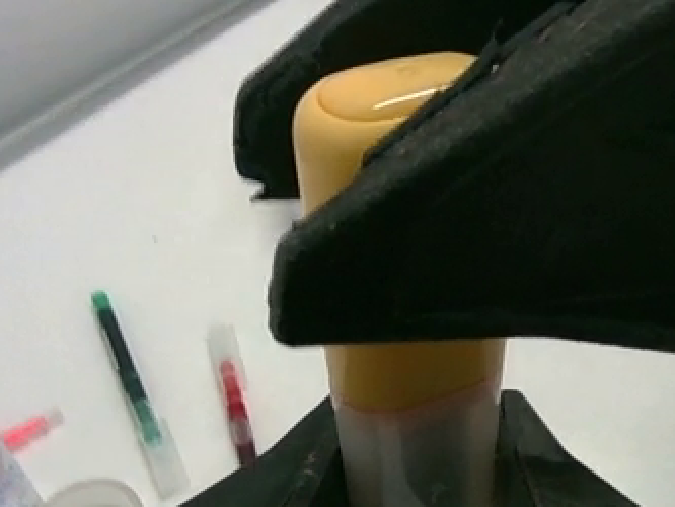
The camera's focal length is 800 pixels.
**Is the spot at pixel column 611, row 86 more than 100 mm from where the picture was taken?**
no

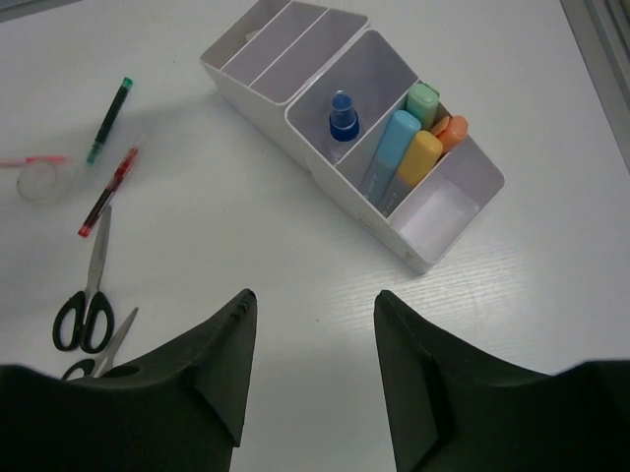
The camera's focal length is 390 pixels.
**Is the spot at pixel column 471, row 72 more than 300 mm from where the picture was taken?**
yes

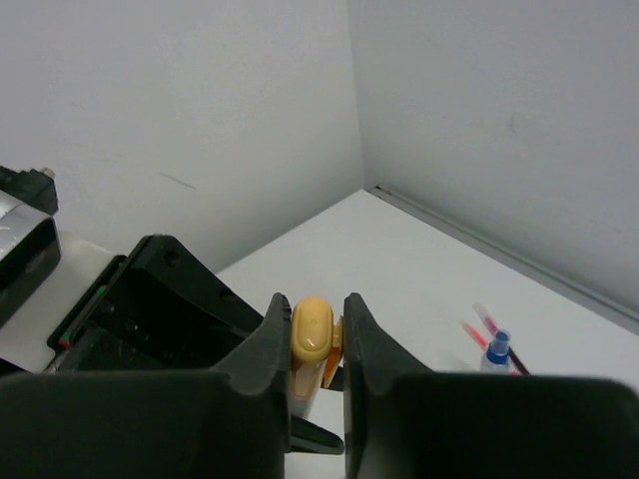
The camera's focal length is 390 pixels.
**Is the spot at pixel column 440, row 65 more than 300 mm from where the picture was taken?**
yes

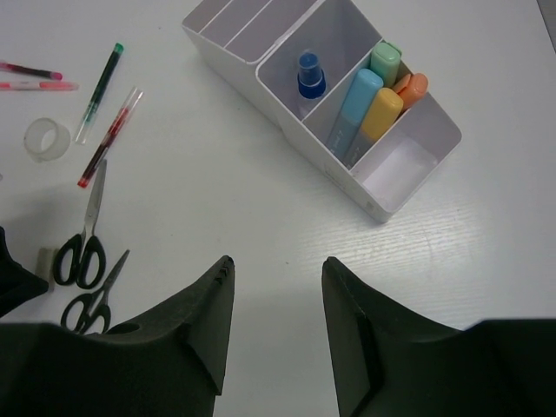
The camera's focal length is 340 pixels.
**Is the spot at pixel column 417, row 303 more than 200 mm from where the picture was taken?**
yes

